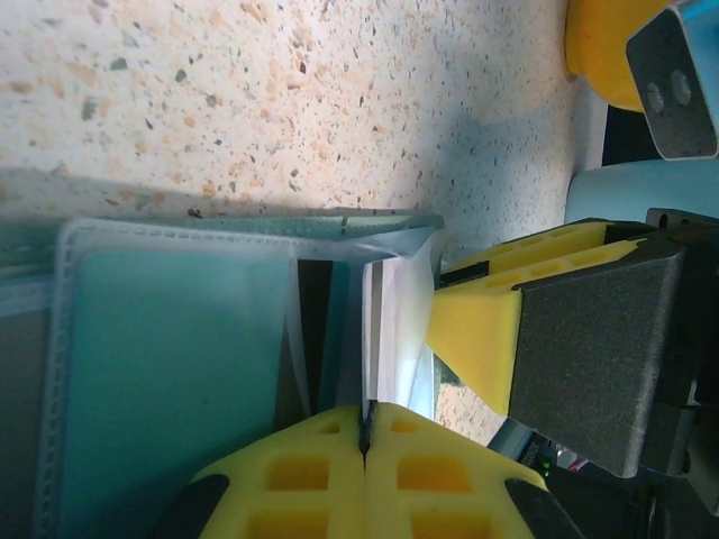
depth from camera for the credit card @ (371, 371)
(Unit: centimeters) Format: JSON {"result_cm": 9.6}
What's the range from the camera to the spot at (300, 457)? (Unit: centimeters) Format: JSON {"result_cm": 6.9}
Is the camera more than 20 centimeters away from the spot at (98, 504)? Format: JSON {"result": false}
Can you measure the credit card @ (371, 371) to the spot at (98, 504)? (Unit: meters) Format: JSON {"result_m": 0.054}
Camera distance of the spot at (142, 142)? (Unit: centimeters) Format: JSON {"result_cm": 6.7}
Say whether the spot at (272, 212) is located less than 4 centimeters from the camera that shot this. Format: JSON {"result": false}
